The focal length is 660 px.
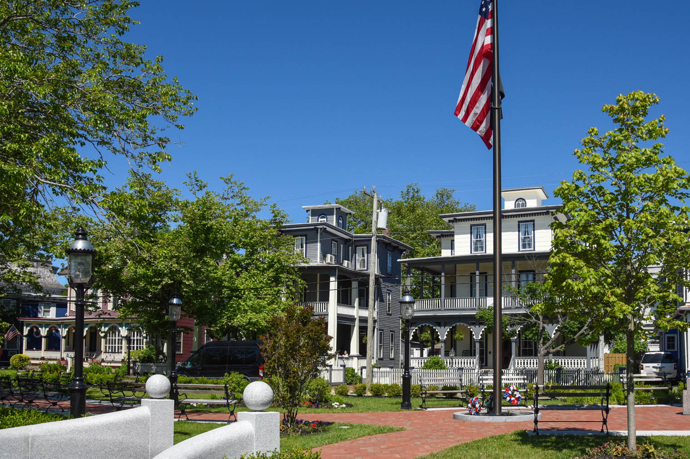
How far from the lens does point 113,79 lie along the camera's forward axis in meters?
17.2

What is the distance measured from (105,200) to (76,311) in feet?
13.8

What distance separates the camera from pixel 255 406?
769 centimetres

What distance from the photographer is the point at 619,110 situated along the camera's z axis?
32.3ft

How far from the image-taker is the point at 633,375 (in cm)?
958

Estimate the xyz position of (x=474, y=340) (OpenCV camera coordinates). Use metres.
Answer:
(8.67, 7.44, 43.69)

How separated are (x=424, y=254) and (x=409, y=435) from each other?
47907mm

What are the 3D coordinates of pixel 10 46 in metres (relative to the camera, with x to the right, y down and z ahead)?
(-7.48, -4.12, 15.09)

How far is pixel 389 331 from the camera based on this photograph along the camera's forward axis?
50.4 m

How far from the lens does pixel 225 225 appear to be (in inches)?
1318

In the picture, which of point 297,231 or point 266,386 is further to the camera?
point 297,231

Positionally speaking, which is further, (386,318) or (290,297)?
(386,318)

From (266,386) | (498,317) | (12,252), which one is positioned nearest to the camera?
(266,386)

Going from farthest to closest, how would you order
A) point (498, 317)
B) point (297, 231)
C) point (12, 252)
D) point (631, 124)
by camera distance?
point (297, 231) → point (12, 252) → point (498, 317) → point (631, 124)

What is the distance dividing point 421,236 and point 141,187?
1908 inches

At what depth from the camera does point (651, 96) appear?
9697 millimetres

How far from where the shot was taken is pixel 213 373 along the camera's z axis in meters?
32.7

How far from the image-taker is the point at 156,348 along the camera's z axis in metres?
38.4

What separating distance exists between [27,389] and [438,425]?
14646 millimetres

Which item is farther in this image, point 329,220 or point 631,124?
point 329,220

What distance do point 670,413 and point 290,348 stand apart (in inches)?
389

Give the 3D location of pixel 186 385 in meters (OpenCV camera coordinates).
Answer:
(-4.26, 4.24, 18.19)

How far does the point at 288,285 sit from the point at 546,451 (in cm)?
2647
